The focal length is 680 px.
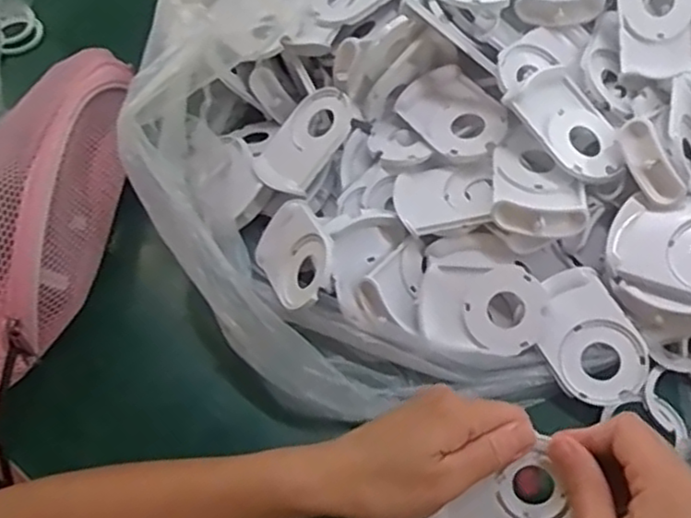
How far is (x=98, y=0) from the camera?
77.2 centimetres

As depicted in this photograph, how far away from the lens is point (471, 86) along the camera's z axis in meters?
0.506

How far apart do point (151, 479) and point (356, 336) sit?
0.514 feet

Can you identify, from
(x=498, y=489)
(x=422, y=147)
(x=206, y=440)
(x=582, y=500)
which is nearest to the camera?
(x=582, y=500)

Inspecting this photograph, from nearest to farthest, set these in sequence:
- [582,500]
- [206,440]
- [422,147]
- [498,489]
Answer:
1. [582,500]
2. [498,489]
3. [206,440]
4. [422,147]

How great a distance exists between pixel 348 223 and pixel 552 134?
0.145m

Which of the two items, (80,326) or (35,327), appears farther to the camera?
(80,326)

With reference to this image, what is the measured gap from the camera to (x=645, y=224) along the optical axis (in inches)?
17.29

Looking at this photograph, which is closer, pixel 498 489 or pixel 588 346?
pixel 498 489

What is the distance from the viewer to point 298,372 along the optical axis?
42.2 centimetres

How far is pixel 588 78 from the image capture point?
1.525 feet

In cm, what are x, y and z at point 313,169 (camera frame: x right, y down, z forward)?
(-2.3, -6.4, 48.3)

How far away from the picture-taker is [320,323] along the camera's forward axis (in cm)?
45.3

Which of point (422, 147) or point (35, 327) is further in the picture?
point (422, 147)

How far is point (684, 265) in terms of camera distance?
42.1cm

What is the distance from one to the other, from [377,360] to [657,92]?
0.869ft

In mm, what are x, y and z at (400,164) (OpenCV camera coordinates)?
(40, -68, 488)

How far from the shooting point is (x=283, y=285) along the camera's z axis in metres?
0.470

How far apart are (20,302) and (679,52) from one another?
1.537ft

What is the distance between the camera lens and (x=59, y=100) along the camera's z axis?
1.648ft

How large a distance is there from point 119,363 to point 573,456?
1.013 ft

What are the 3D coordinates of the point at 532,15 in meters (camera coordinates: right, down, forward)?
(0.131, -0.171, 0.476)

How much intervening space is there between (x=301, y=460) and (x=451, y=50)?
0.311m
